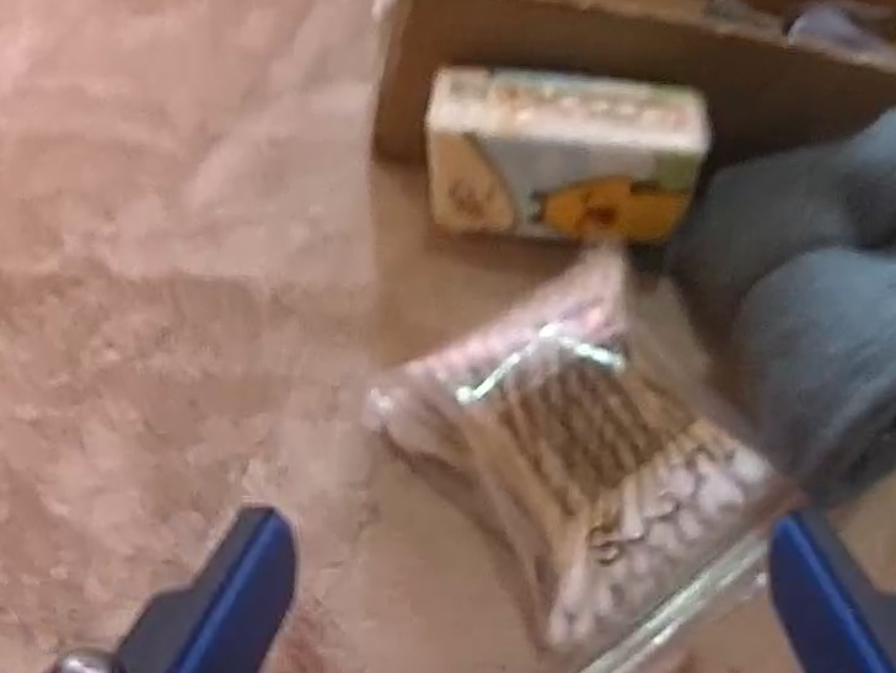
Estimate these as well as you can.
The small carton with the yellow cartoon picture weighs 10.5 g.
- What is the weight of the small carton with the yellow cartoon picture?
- 10.5 g
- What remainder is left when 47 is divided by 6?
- The remainder is 5, because 6 times 7 is 42.
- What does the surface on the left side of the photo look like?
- It is a pinkish-brown, mottled surface.
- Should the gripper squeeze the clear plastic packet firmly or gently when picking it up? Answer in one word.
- Gently
- how long is the small printed carton at x=563, y=156
(Unit: mm)
- Approximately 64 millimetres.
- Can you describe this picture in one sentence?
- Two blue-tipped gripper jaws are near a clear plastic packet of cotton swabs, with a small printed carton, some grey fabric-like material and a cardboard box beyond it.
- What is the distance between the open cardboard box at x=594, y=64 and the small printed carton at x=563, y=156, measured point to point? (Unit: mm)
- I'd say 28 millimetres.
